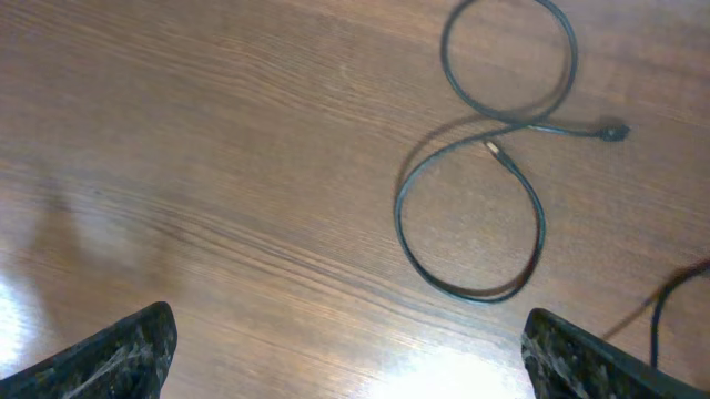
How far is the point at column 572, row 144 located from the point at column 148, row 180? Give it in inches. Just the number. 17.4
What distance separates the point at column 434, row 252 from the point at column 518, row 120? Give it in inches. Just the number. 6.3
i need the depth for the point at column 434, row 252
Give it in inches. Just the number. 14.5
